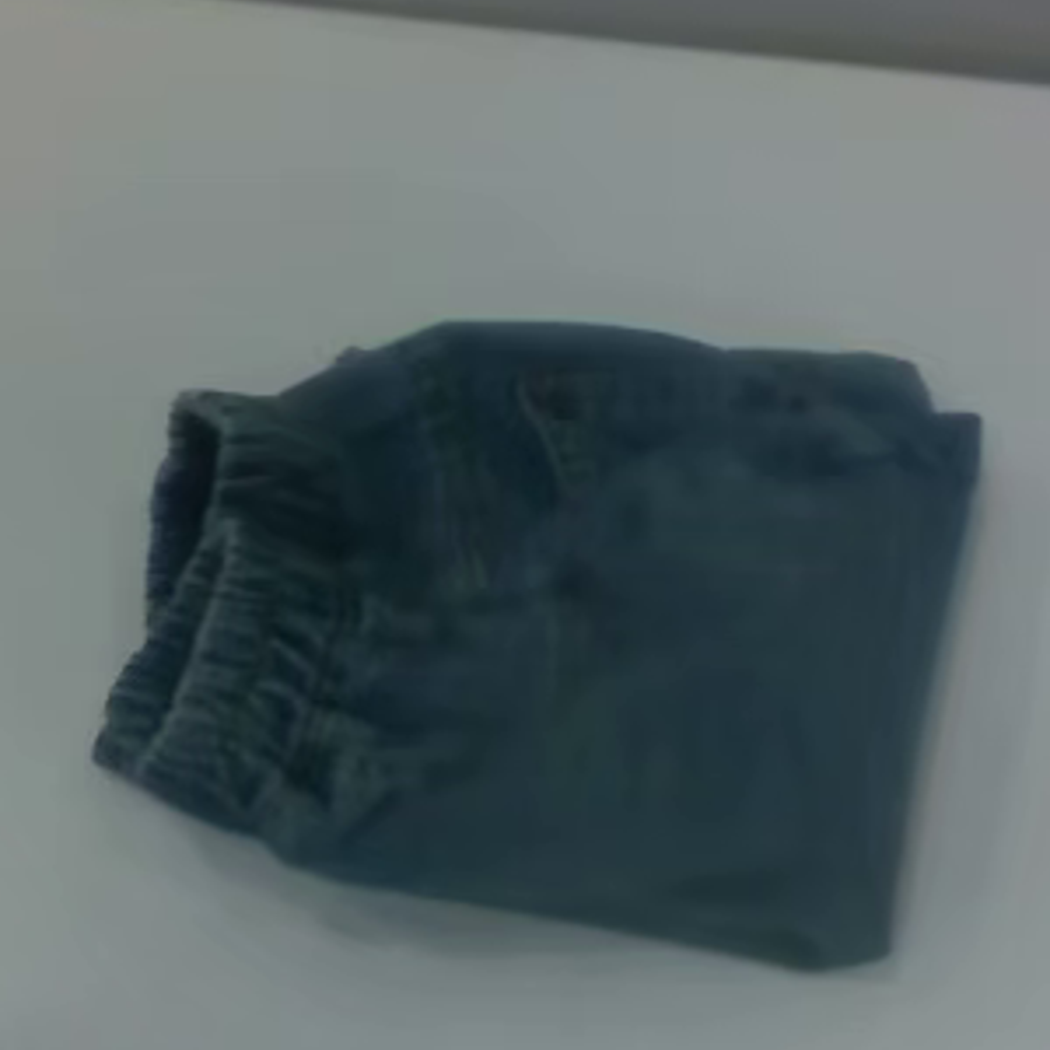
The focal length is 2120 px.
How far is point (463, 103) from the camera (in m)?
0.83
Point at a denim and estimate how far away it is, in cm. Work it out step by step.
Location: (551, 617)
Endpoints: (152, 535), (930, 678)
Size in the image = √((930 - 152)² + (678 - 535)²) = 791 px
Real size ≈ 25.7 cm
Distance = focal length · real size / size in the image = 2120 · 25.7 / 791 = 68.9 cm
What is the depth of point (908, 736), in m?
0.61
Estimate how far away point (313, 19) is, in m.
0.87
